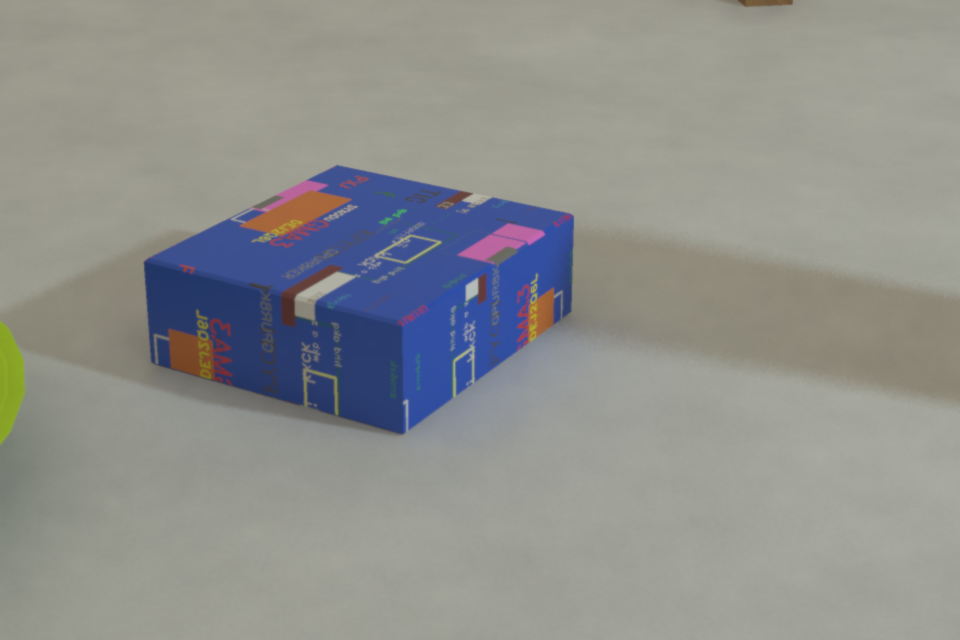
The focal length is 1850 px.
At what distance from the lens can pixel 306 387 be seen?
41.2 centimetres

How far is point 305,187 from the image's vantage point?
468 millimetres

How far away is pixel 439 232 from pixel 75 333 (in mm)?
93

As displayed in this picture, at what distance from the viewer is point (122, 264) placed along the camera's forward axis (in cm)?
49.2

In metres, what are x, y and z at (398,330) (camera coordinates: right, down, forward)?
(-0.017, 0.002, 0.392)

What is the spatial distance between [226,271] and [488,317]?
2.38 inches

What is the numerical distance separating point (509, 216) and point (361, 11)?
1.011 feet

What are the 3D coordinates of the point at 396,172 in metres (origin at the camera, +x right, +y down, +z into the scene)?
(-0.025, -0.045, 0.561)

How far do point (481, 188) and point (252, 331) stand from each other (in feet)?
0.49

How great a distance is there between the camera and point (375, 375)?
40.0 cm

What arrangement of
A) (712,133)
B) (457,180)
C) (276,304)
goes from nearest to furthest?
(276,304) < (457,180) < (712,133)

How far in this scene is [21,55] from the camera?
2.219 feet

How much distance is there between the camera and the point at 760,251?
503 mm

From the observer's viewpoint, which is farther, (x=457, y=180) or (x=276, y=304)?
(x=457, y=180)

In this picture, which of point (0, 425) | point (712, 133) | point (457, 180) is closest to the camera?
point (0, 425)

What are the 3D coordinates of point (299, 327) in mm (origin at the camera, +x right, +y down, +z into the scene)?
(-40, 2, 407)

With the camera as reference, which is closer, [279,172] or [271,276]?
[271,276]

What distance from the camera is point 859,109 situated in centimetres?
62.1

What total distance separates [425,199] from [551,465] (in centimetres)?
9.7

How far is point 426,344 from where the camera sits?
0.40 m

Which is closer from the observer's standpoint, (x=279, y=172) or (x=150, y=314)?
(x=150, y=314)

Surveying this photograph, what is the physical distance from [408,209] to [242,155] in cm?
13.5

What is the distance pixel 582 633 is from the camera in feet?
1.09
